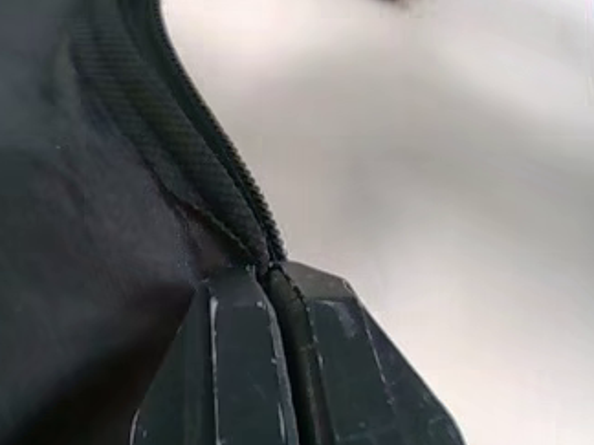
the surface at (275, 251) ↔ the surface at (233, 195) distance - 1.2 cm.
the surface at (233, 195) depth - 11.4 cm.
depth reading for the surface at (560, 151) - 34.3 cm.
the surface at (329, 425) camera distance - 6.6 cm.
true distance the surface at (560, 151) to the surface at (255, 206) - 26.2 cm.
